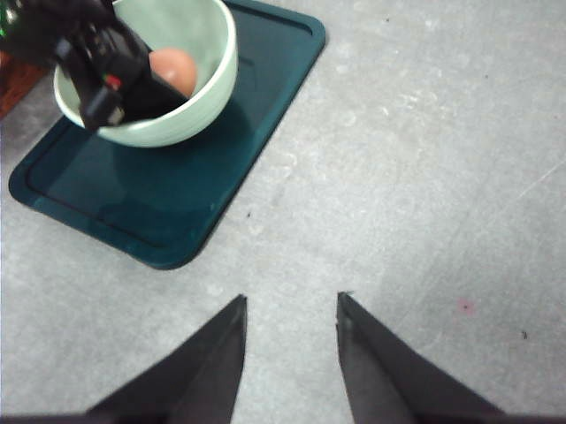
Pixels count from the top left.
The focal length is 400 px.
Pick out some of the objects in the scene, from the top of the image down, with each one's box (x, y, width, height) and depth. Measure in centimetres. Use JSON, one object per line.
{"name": "light green bowl", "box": [54, 0, 183, 148], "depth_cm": 30.8}
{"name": "dark green tray", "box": [10, 0, 315, 269], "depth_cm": 29.2}
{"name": "orange ball", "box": [149, 48, 48, 49], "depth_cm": 29.2}

